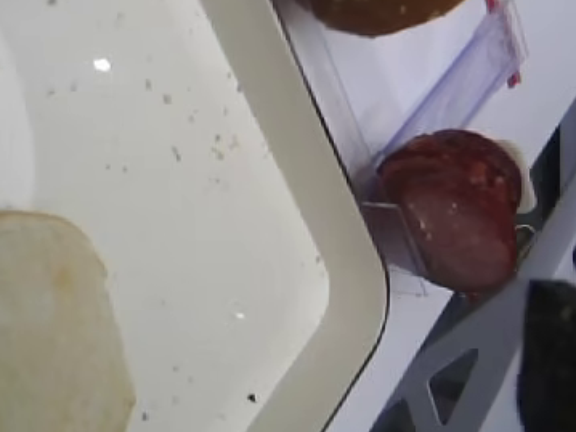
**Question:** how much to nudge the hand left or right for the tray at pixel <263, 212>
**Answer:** right 0.7 cm

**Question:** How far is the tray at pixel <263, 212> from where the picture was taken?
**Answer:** about 30.5 cm

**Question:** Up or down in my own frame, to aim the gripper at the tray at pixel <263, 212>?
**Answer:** down

